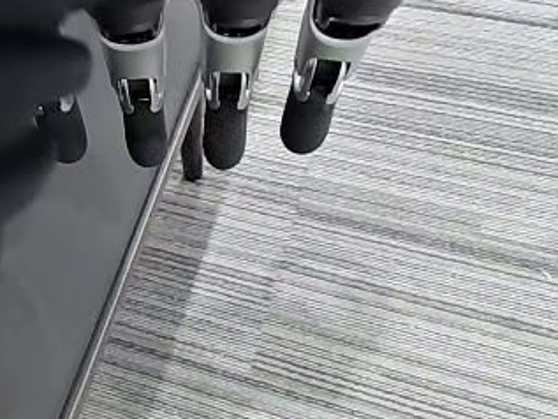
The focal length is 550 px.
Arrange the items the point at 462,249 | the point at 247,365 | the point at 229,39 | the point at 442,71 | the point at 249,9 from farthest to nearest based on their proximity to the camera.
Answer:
the point at 442,71 > the point at 462,249 > the point at 247,365 > the point at 229,39 > the point at 249,9

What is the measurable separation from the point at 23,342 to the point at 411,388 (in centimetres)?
43.6

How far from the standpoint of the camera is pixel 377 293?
62.0 centimetres

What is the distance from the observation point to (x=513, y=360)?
0.595m

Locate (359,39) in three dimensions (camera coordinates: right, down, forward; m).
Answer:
(0.017, -0.038, 0.139)

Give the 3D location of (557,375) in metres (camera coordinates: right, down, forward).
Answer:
(0.267, 0.166, 0.591)

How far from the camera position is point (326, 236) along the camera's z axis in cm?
65.1

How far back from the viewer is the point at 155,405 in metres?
0.544

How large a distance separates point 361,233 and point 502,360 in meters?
0.189

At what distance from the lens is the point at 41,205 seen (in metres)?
0.227

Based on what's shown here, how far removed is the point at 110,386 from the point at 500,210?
469 millimetres

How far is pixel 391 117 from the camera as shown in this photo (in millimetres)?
743

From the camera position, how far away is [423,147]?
0.721 m

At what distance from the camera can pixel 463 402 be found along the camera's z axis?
571 millimetres

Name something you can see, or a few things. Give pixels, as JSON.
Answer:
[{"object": "floor", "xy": [484, 294]}]

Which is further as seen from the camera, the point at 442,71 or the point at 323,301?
the point at 442,71

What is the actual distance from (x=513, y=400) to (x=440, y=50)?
44.3 cm

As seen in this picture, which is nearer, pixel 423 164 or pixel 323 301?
pixel 323 301
